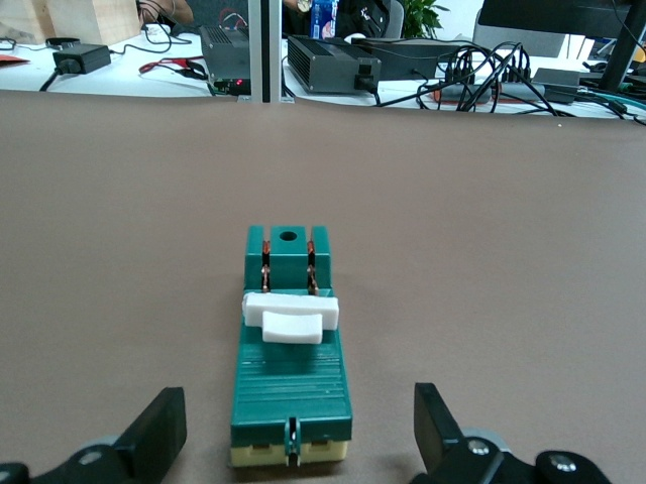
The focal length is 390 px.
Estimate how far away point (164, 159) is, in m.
0.37
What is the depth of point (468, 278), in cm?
25.0
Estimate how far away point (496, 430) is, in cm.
16.4
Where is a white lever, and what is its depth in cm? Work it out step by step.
Pixel: (291, 318)
Edge pixels: (244, 315), (337, 322)
Apparent size = √((337 − 244)² + (322 − 315)²) = 93 px
Actual size ≈ 3.7 cm
Depth = focal length × actual size / apparent size = 390 × 3.7 / 93 = 15.5 cm
